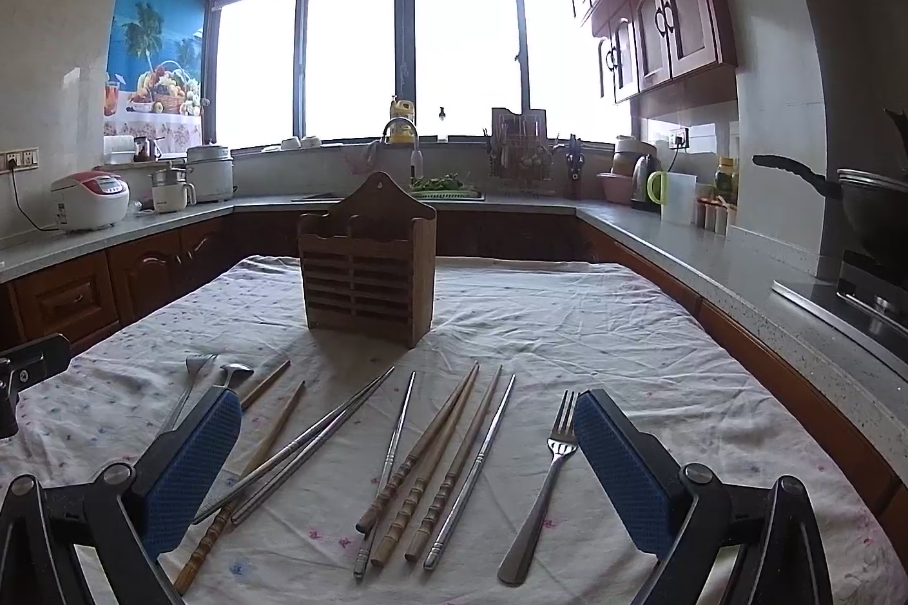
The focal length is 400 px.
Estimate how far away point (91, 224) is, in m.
1.085
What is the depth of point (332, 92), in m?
2.176
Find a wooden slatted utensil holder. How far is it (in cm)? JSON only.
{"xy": [367, 270], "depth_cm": 42.8}
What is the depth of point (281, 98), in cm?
222.2
